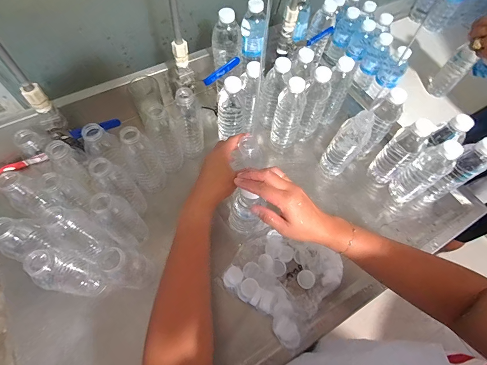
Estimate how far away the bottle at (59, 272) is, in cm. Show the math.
Endpoints: (22, 264), (103, 278)
True size ≈ 12.5 cm
Size in the image = √((103 − 22)² + (278 − 264)²) = 82 px
Focal length ≈ 280 px
Depth = focal length × true size ÷ size in the image = 280 × 12.5 ÷ 82 = 42.7 cm
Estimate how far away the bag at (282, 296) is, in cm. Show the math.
Endpoints: (338, 254), (280, 342)
True size ≈ 19.3 cm
Size in the image = √((338 − 280)² + (342 − 254)²) = 105 px
Depth = focal length × true size ÷ size in the image = 280 × 19.3 ÷ 105 = 51.5 cm
